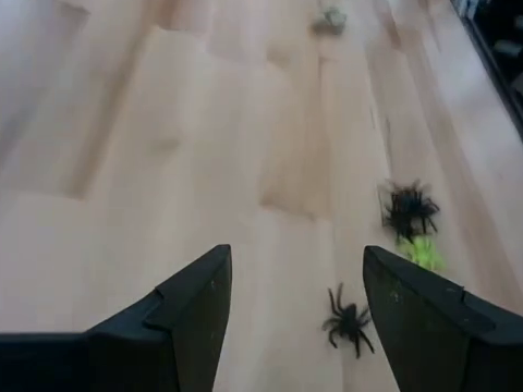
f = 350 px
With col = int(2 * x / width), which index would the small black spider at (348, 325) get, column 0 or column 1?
column 1

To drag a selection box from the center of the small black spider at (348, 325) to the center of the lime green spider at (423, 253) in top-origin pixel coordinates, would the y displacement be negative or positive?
negative

